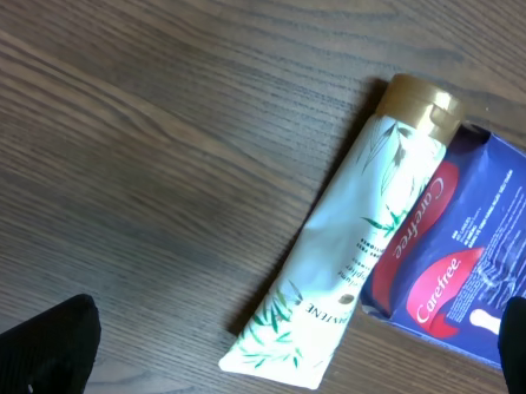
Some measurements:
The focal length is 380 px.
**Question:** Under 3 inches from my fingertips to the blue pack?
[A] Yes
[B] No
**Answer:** B

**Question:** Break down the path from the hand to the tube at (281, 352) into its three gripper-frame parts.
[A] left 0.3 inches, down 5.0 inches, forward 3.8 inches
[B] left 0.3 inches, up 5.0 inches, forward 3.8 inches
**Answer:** A

